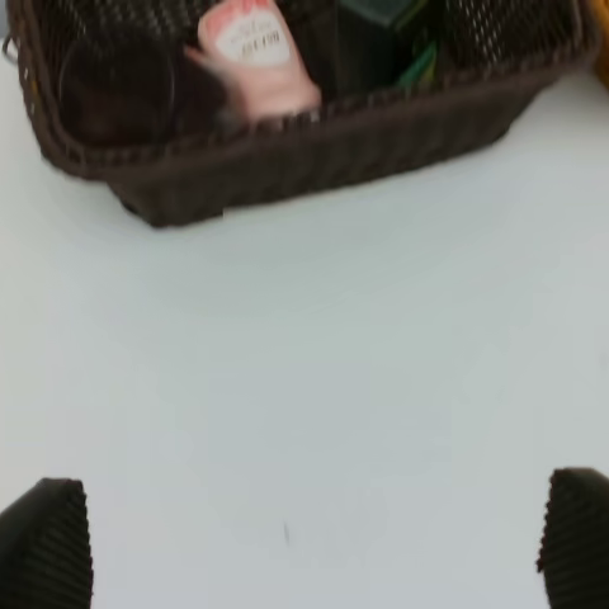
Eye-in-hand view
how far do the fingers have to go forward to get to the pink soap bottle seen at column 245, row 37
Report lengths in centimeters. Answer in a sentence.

The approach depth from the fingertips to the pink soap bottle seen at column 245, row 37 is about 40.6 centimeters.

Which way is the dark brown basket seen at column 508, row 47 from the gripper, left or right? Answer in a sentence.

Measured against the claw, the dark brown basket seen at column 508, row 47 lies right.

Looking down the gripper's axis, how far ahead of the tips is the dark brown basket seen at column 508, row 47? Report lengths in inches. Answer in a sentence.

The gripper's remaining advance to be level with the dark brown basket seen at column 508, row 47 is 15.4 inches.

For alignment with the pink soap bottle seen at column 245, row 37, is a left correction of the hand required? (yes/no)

yes

